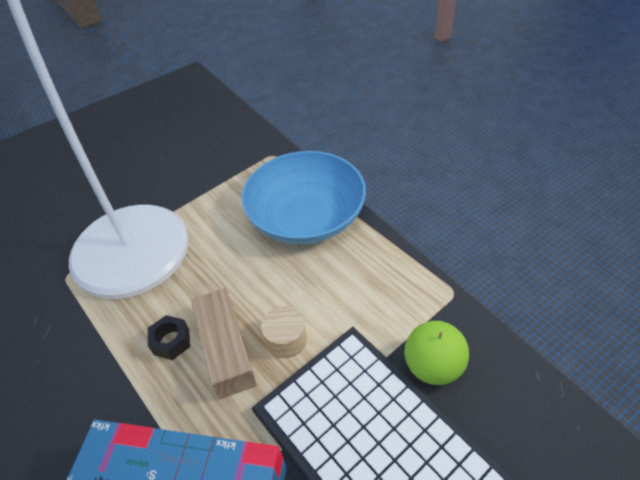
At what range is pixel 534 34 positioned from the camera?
7.139 feet

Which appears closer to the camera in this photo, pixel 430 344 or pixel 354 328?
pixel 430 344

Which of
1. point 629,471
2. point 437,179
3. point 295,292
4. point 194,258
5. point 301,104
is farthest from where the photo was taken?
point 301,104

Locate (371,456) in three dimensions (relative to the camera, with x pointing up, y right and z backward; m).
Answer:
(-0.185, 0.044, -0.424)

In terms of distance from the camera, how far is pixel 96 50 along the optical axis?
7.672 feet

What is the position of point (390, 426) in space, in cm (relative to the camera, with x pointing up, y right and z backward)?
(-16.7, 6.3, -44.2)

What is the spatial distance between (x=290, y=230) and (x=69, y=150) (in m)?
0.397

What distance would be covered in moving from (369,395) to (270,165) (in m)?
0.326

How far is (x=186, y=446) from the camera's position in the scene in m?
0.400

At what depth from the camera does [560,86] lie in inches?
75.23

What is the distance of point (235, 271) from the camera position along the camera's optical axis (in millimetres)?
585

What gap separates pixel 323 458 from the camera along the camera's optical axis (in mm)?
425

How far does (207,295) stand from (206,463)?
178mm

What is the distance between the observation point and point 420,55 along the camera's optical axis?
2123mm

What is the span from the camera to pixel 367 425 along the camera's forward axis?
1.457 ft

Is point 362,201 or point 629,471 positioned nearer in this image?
point 629,471

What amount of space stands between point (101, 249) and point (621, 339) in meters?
1.197
